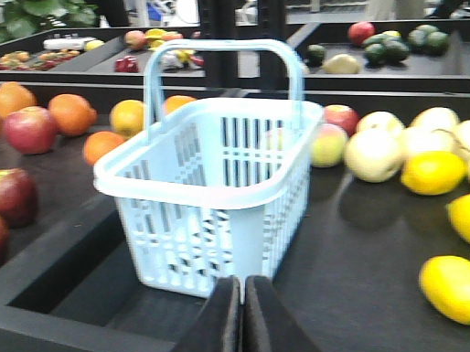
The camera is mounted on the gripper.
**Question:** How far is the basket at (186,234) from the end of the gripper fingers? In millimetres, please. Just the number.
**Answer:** 338

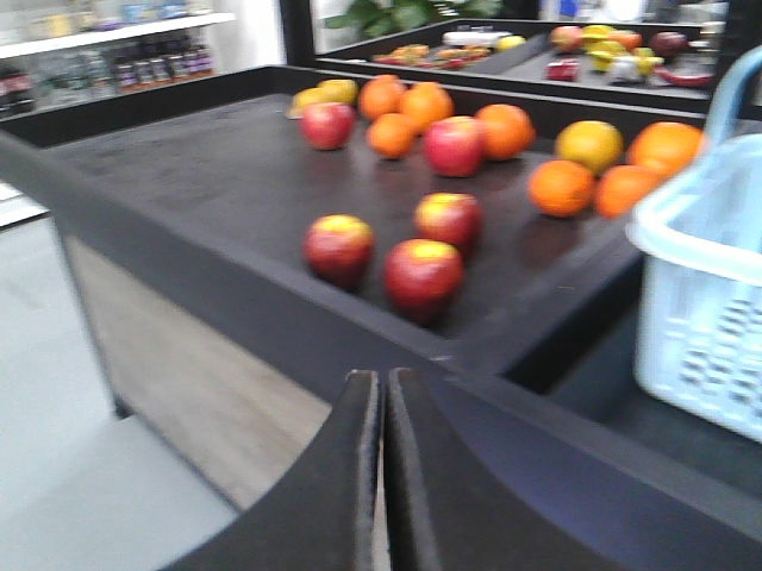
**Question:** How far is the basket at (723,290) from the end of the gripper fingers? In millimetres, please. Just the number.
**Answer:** 346

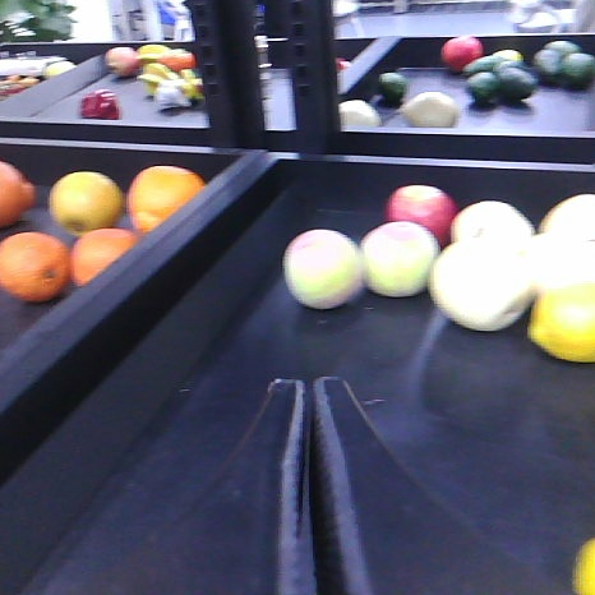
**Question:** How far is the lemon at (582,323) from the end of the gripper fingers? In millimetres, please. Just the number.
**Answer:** 448

